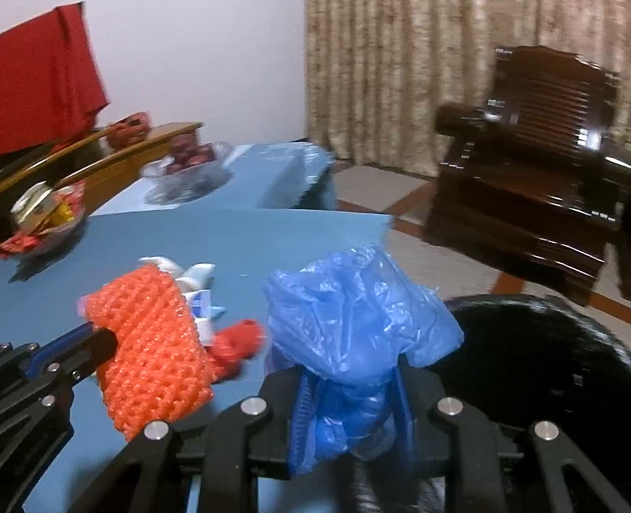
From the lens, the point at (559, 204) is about 910 mm away.
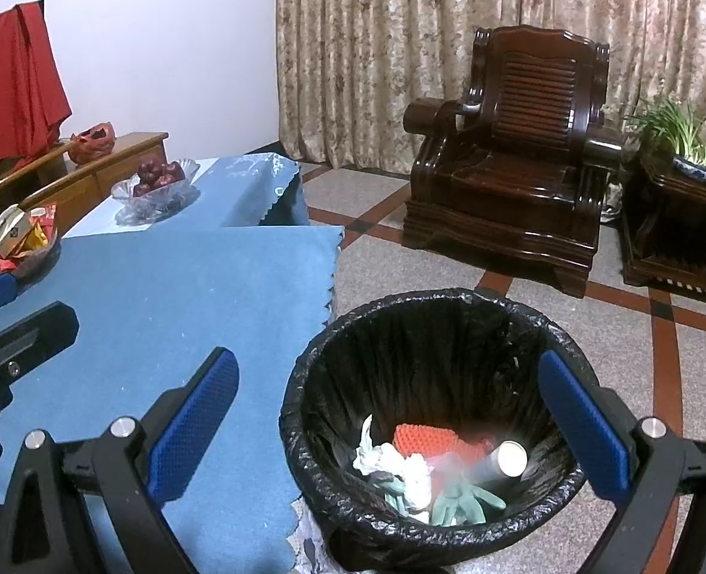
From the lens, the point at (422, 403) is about 553 mm away.
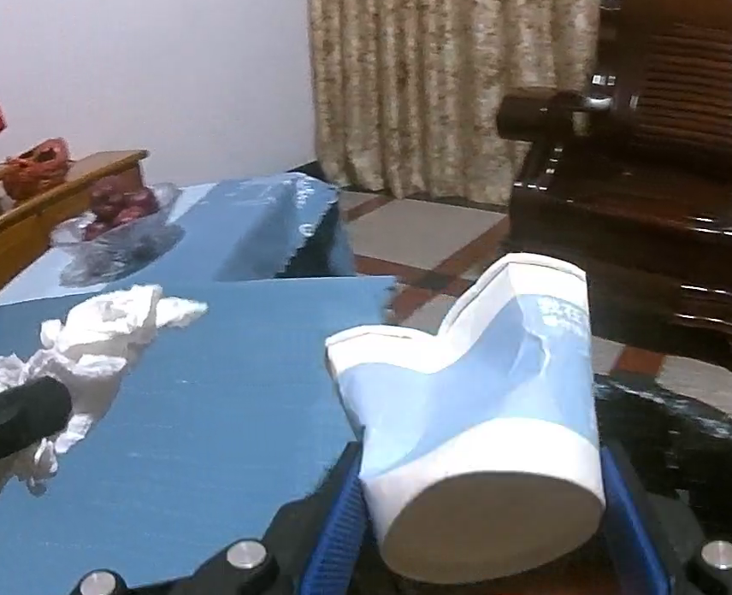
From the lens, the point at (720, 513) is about 284 mm away.
